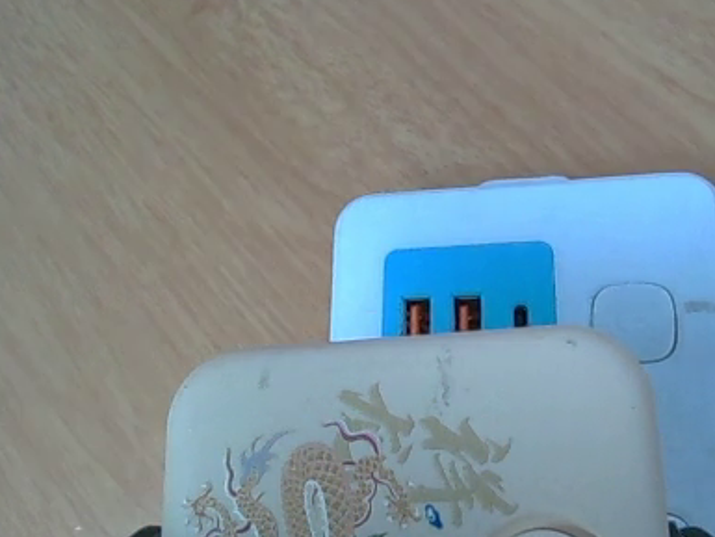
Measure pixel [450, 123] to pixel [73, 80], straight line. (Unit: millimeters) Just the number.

117

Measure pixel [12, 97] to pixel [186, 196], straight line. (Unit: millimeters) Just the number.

73

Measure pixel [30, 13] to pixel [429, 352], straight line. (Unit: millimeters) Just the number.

216

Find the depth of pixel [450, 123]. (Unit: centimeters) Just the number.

18.9

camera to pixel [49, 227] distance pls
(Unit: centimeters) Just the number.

21.3

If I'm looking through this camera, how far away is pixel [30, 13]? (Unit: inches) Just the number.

9.5

